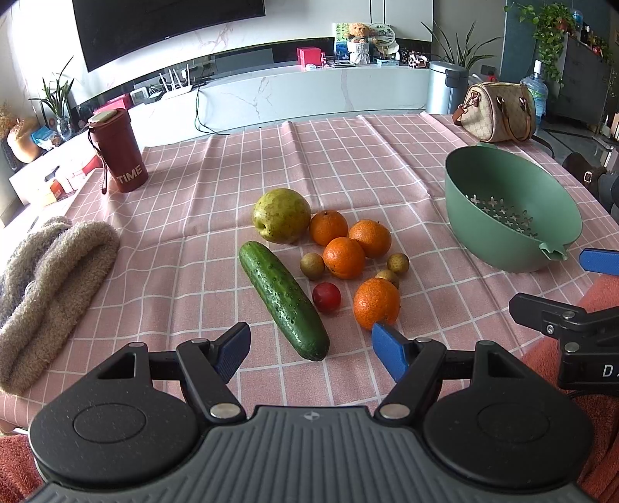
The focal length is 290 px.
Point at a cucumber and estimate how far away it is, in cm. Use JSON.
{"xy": [283, 300], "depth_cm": 24.9}
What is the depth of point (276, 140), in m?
0.544
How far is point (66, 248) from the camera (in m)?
0.270
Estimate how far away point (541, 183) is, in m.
0.307
